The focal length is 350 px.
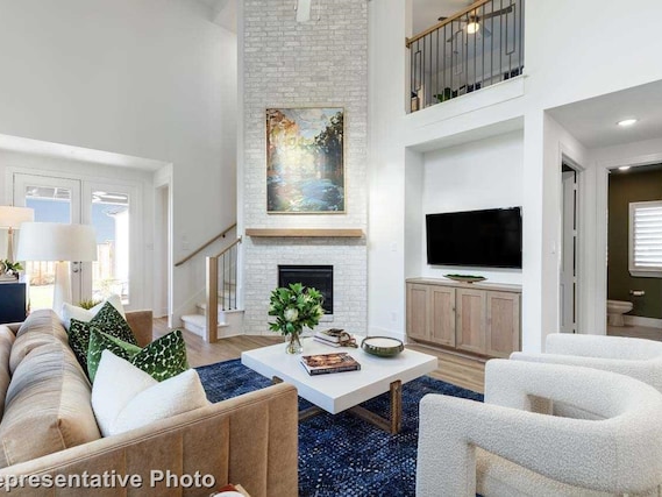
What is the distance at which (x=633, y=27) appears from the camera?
2.71 metres

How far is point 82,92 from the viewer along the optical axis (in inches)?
175

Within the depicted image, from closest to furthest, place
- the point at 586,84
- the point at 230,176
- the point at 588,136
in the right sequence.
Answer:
the point at 586,84 → the point at 588,136 → the point at 230,176

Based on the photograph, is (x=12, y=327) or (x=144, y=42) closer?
(x=12, y=327)

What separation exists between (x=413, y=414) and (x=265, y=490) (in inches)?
62.0

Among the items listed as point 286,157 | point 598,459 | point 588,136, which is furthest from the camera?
point 286,157

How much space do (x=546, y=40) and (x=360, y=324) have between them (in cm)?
370

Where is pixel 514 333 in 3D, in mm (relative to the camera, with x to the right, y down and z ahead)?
(1803, 833, 3451)

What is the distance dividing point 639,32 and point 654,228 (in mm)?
4110

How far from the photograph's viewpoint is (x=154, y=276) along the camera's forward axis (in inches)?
231

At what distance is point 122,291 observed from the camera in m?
5.56

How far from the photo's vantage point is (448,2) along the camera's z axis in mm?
5181

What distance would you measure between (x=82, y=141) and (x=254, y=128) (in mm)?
2160

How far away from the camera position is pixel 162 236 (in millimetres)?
5934

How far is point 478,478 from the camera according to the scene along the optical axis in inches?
47.0

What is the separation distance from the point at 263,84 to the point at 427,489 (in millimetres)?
5028

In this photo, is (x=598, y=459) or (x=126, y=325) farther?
(x=126, y=325)

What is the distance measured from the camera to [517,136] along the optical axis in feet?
12.8

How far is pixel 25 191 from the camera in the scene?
4.69 metres

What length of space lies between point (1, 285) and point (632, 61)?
18.3 ft

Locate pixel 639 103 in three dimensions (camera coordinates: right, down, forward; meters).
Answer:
(2.60, -1.23, 2.96)

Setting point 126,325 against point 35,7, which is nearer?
point 126,325

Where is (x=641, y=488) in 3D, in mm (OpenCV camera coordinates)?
(753, 581, 852)
